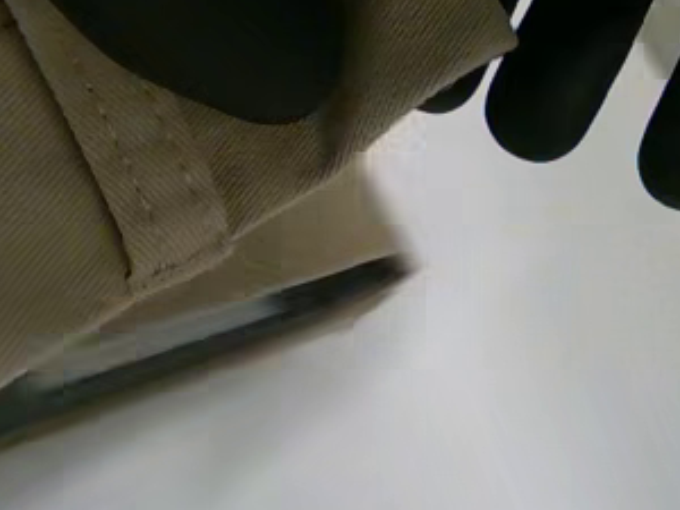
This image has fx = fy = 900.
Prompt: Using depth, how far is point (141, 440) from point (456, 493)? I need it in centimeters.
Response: The distance from point (141, 440) to point (456, 493) is 10.4 centimeters.

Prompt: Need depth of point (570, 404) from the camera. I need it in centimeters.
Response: Point (570, 404) lies at roughly 33.2 centimeters from the camera.

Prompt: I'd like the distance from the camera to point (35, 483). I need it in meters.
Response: Along the camera's viewing axis, point (35, 483) is 0.187 meters out.

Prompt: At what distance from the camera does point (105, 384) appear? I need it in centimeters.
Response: Point (105, 384) sits 20.6 centimeters from the camera.

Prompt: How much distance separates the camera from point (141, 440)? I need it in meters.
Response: The camera is separated from point (141, 440) by 0.207 meters.

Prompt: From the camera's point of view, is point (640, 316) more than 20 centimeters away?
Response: yep

